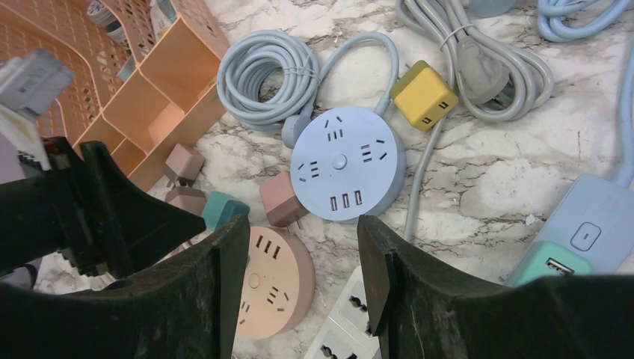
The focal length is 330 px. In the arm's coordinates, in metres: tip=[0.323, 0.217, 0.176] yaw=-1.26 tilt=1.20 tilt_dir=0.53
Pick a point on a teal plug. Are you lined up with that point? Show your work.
Teal plug: pixel (223, 207)
Going straight down, the gripper lands at: (399, 244)
Offset right in the picture ≈ -0.185 m
Offset up in the picture ≈ 0.046 m
Picture right, in the arm's axes = (cos(yaw), sin(yaw)) = (cos(-1.26), sin(-1.26)) = (0.306, -0.952)
Picture up, in the arm's axes = (-sin(yaw), cos(yaw)) = (0.952, 0.306)
Move = offset right × picture right + offset up × picture up = -0.185 × (0.306, -0.952) + 0.046 × (0.952, 0.306) = (-0.013, 0.190) m
Goal = tip + move = (0.323, 0.217) + (-0.013, 0.190) = (0.310, 0.407) m
Distance to move = √((-0.013)² + 0.190²) = 0.190 m
Lined up (within 0.02 m)? 0.190 ≥ 0.02, so no
